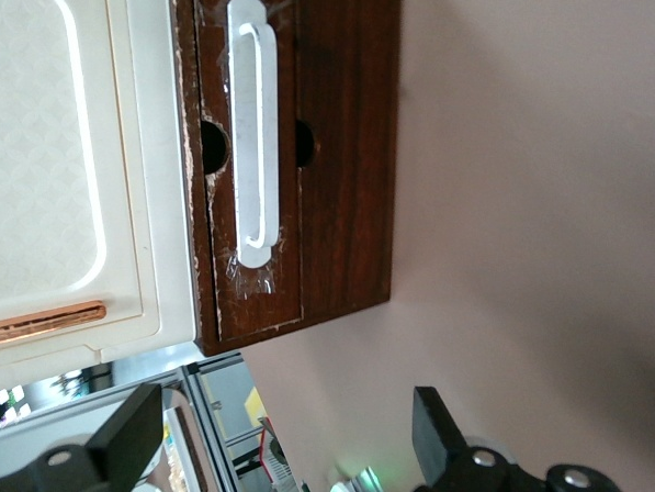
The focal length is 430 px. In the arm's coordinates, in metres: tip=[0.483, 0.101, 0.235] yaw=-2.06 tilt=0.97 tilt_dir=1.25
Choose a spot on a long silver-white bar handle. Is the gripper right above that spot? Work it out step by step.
Long silver-white bar handle: at (257, 130)
Spot straight below the gripper: (583, 245)
Gap right in the image ≈ -0.177 m
Gap up in the image ≈ 0.077 m
Image right, in the arm's axes = (cos(yaw), sin(yaw)) = (cos(-2.06), sin(-2.06)) = (-0.470, -0.883)
Image up, in the arm's axes = (-sin(yaw), cos(yaw)) = (0.883, -0.470)
Move = gap right * image right + gap up * image up = -0.177 * (-0.470, -0.883) + 0.077 * (0.883, -0.470) = (0.151, 0.120) m
Goal = tip + move = (0.483, 0.101) + (0.151, 0.120) = (0.634, 0.221) m
Distance to move = sqrt(0.151^2 + 0.120^2) = 0.193 m
Lined up (within 0.02 m)? 0.193 >= 0.02, so no
